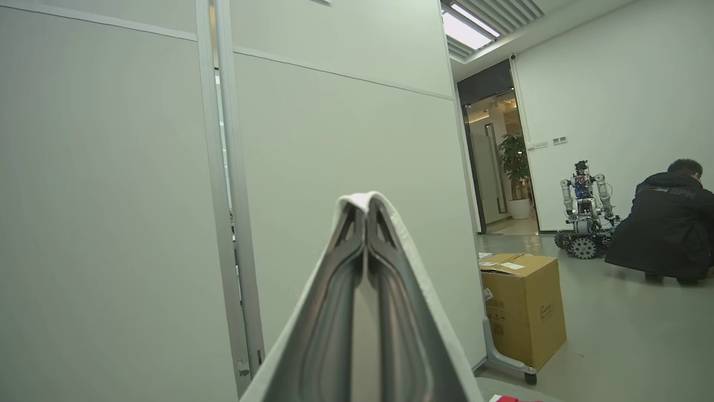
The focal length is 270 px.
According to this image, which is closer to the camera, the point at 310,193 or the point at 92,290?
the point at 92,290

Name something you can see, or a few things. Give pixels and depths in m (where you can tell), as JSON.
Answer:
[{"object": "potted plant", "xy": [516, 168]}, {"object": "bare floor", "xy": [614, 340], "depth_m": 1.055}, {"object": "cardboard box", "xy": [522, 310], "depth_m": 1.010}, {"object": "pale partition wall", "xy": [345, 111], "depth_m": 0.726}, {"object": "crouching person", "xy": [664, 229]}]

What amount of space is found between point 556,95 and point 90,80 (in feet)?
11.091

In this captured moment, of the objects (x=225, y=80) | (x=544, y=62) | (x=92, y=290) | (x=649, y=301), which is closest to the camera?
(x=92, y=290)

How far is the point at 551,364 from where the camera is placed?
0.991 metres

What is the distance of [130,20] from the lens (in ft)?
1.446

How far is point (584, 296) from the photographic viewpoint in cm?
146.6

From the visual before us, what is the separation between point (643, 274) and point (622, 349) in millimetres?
1024

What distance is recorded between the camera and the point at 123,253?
41.5 centimetres

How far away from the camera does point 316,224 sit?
653 millimetres

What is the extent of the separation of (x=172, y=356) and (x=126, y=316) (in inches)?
4.16

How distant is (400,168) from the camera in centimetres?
84.8

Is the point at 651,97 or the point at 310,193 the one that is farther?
the point at 651,97

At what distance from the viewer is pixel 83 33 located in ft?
1.283

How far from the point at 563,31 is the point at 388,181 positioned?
3044 mm

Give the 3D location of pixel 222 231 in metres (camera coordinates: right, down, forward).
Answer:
(-0.246, 0.073, 0.514)

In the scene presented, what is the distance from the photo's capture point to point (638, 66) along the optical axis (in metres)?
2.167

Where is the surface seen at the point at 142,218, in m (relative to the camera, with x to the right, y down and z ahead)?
(-0.339, 0.040, 0.433)
